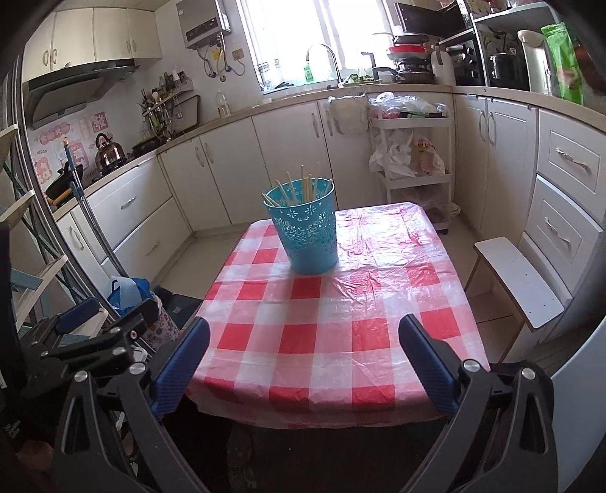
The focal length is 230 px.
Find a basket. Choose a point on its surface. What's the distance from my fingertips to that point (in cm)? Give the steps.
Where the fingertips would meet: pixel (306, 318), depth ≈ 12.9 cm
Basket: pixel (308, 235), depth ≈ 40.0 cm
Ahead = object depth - fingertip depth = 40.0 - 12.9 = 27.1 cm
Right of the fingertips ≈ 0.5 cm
Down from the fingertips ≈ -6.8 cm
Total distance = sqrt(ahead^2 + right^2 + down^2) = sqrt(27.1^2 + 0.5^2 + (-6.8)^2) = 27.9 cm
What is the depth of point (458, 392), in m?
0.062
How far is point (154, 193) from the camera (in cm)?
128.9
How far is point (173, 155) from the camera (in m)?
1.285
